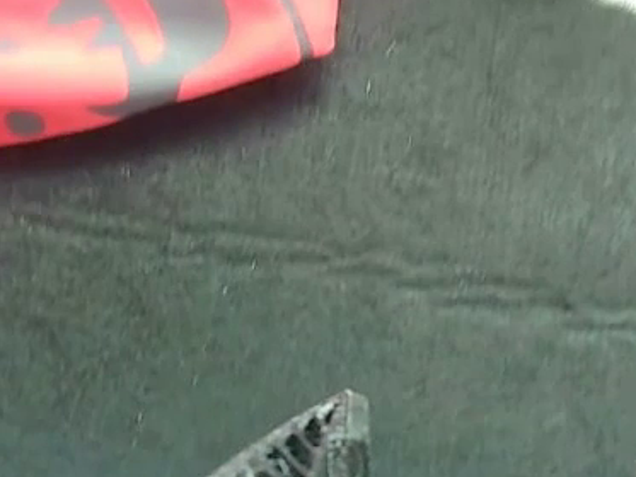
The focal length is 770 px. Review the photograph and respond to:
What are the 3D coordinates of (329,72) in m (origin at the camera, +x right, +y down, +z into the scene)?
(0.004, -0.055, 0.263)

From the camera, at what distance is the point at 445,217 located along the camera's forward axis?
0.251m

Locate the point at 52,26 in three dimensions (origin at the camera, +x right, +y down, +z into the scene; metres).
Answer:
(-0.073, -0.058, 0.228)

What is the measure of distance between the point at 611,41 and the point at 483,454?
0.150 m

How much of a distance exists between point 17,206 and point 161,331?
58 millimetres

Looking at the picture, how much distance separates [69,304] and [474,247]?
12.7 centimetres

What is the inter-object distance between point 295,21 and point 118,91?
2.19 inches

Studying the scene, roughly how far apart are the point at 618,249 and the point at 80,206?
172mm

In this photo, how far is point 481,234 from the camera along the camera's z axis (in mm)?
250

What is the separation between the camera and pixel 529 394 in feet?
0.775

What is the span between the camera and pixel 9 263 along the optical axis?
0.244 metres

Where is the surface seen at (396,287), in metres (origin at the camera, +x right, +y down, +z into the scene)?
(0.025, 0.015, 0.245)

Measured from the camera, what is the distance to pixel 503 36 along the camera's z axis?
0.880 feet

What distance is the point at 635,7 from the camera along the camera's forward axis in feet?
0.895

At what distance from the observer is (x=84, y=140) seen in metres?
0.255

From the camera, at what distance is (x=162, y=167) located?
25.3cm

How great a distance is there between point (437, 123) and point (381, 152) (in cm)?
2.2

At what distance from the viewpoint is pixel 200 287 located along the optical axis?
0.798 ft
